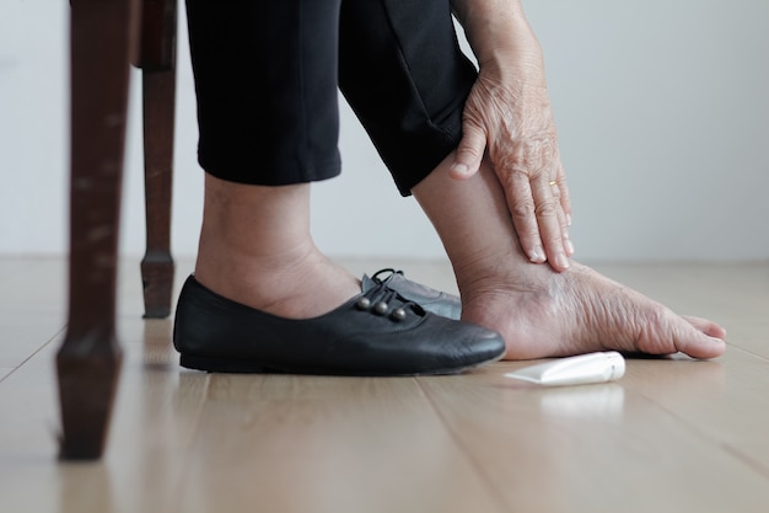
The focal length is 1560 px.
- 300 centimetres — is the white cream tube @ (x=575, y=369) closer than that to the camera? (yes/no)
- Yes
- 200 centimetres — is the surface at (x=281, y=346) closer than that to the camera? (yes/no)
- Yes
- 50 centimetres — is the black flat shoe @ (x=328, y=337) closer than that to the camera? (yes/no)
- No
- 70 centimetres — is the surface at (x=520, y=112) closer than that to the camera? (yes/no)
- No
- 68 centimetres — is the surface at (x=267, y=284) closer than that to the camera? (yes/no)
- No
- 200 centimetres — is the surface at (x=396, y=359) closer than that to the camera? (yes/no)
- Yes
